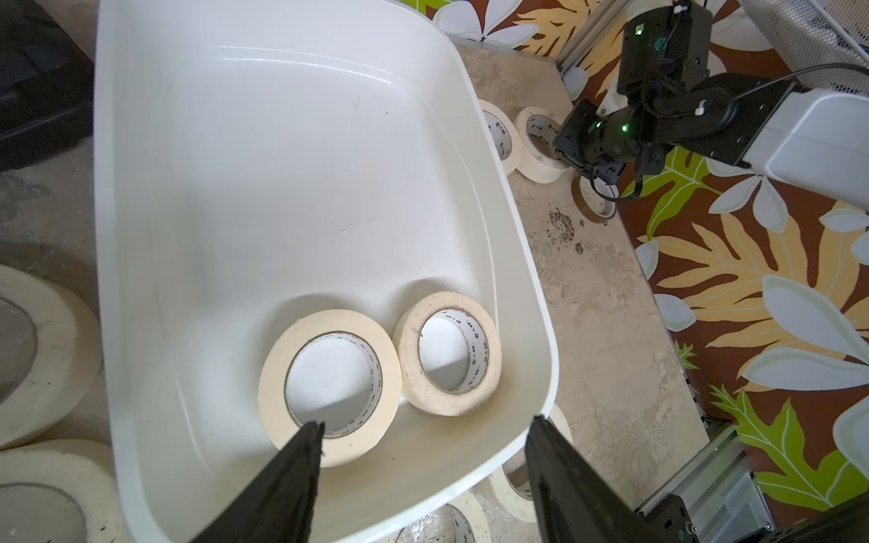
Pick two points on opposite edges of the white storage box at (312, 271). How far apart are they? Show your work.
Physical span ≈ 33.1 cm
Edges: (98, 271), (536, 271)
Span in pixels = 536 - 98 = 438 px
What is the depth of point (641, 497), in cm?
40.1
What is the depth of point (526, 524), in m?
0.325
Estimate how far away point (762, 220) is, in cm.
45.9
